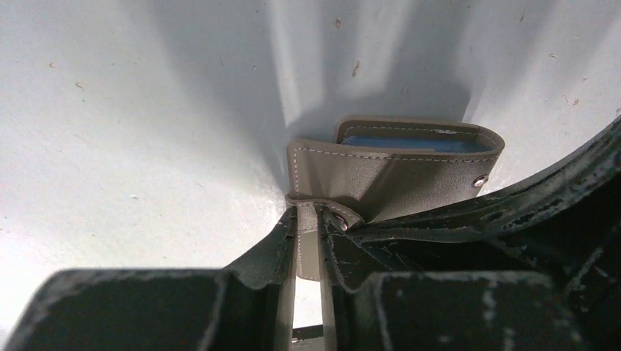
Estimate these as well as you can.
Q1. By how much, and which way, is the grey-taupe card holder seen at (x=402, y=166) off to the side of the gripper? No need to be exact. Spell it out.
A1. four centimetres right

